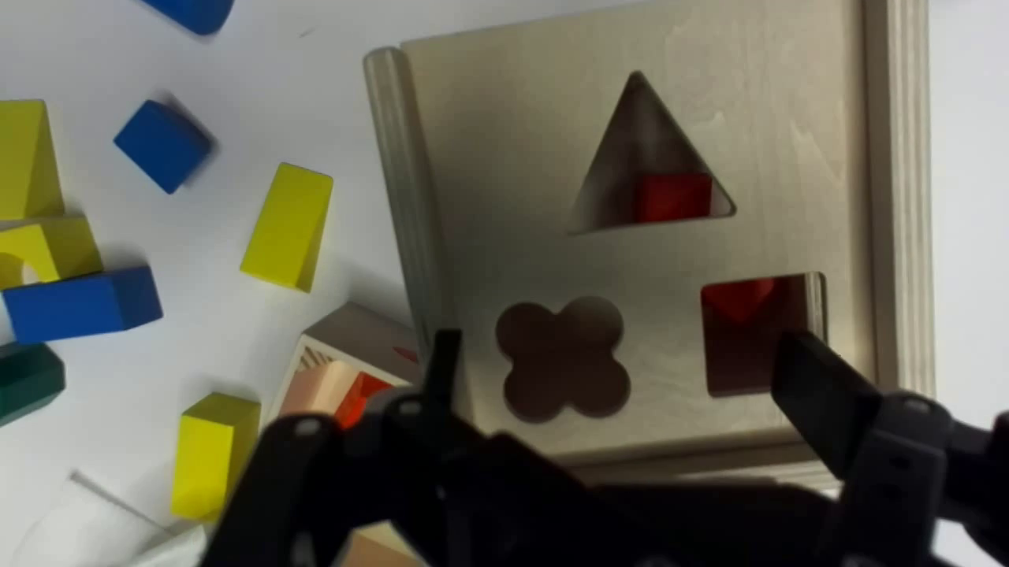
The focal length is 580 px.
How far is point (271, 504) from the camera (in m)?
0.088
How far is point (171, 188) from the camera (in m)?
0.289
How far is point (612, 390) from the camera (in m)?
0.174
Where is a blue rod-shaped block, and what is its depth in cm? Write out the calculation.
Pixel: (96, 304)
Edge pixels: (78, 278), (87, 335)
Span in pixels = sqrt((87 - 78)^2 + (335 - 278)^2) = 58 px
Real span: about 2.9 cm
Depth = focal length * real span / span in pixels = 580 * 2.9 / 58 = 29.0 cm
